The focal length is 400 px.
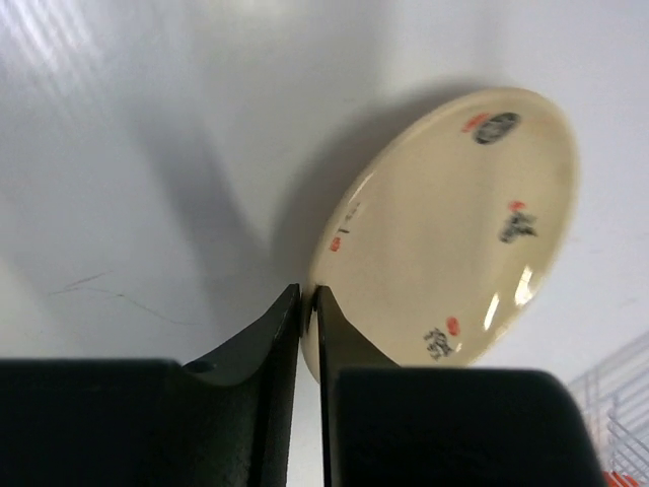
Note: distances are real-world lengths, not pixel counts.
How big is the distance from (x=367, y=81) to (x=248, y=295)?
0.10 m

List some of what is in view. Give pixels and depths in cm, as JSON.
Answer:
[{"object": "cream plate", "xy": [446, 233], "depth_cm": 18.7}]

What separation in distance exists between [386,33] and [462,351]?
16.8cm

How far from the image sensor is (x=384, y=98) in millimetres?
158

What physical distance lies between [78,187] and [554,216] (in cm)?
20.8

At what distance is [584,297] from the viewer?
0.890ft

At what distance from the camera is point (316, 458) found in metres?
0.03

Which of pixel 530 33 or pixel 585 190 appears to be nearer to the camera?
pixel 530 33

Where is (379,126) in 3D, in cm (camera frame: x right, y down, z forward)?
(2.3, -4.9, 16.2)

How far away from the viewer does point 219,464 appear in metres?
0.04

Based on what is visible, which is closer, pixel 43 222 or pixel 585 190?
pixel 43 222

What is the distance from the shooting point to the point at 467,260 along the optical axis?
20.1 cm

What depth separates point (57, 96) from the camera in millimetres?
123

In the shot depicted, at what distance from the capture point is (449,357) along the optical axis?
0.22 meters

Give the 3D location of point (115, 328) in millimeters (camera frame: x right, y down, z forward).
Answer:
(-88, 35, 168)

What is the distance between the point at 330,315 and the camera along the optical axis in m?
0.11

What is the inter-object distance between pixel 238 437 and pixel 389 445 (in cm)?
3.0
